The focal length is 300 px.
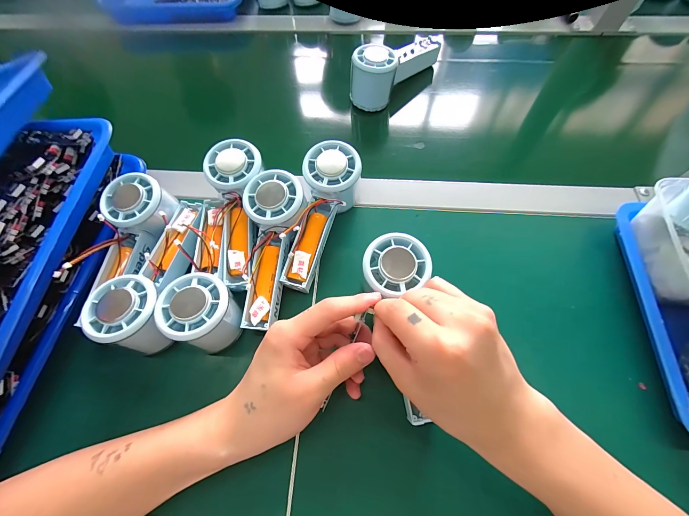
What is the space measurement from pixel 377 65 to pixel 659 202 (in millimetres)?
318

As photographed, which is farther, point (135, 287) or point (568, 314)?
point (568, 314)

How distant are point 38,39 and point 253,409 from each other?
1105 millimetres

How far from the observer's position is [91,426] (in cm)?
26.0

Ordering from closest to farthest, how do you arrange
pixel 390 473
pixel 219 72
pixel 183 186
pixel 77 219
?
pixel 390 473
pixel 77 219
pixel 183 186
pixel 219 72

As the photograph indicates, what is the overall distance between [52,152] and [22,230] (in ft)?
0.297

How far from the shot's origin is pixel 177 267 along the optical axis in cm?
28.6

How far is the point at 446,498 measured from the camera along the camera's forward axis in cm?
23.8

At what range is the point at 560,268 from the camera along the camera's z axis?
326mm

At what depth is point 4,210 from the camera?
10.12 inches

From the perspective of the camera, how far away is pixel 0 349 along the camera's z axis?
0.229 m

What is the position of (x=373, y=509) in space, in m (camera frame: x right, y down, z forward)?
(0.023, 0.202, 0.239)

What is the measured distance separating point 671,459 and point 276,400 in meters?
0.322

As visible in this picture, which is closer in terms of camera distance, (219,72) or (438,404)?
(438,404)

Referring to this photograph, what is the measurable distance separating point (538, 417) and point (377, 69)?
1.266ft

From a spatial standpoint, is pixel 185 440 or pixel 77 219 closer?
pixel 185 440

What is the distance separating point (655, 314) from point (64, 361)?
0.522 metres

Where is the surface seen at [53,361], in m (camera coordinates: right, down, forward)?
(-0.258, 0.092, 0.263)

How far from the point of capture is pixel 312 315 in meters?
0.221

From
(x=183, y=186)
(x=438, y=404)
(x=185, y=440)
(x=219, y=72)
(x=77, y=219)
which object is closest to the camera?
(x=438, y=404)

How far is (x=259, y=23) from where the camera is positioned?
0.501m

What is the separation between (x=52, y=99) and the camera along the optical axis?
2.798 ft

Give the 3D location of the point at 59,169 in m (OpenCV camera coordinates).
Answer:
(-0.274, -0.086, 0.286)
